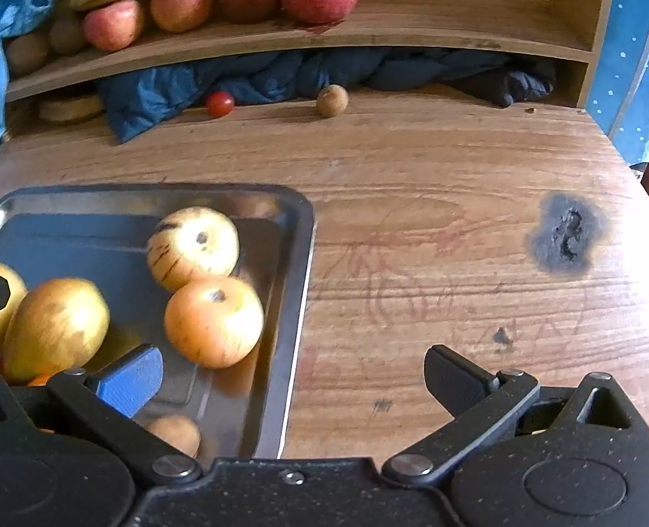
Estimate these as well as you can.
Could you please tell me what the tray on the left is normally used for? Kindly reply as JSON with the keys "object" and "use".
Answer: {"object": "tray", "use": "holding, carrying or baking food"}
Distance of the small brown fruit @ x=332, y=100 from camera < 0.6 m?
Answer: Yes.
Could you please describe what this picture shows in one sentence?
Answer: A black gripper is in front of a wooden surface with a metal tray of round and oval fruit on the left, and a wooden shelf with more fruit and dark blue fabric beneath it at the back.
delta depth the spot at x=365, y=339 vs the spot at x=189, y=425? No need to be exact.
Answer: Approximately 0.04 m.
Are the camera and the cherry tomato @ x=219, y=103 less than 0.8 m apart?
Answer: Yes.
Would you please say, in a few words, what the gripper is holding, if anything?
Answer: Nothing; it isn't holding anything.
From the camera's point of view, which is nearer: the wooden table @ x=452, y=181 or the spot at x=29, y=359?
Answer: The nearer one is the spot at x=29, y=359.
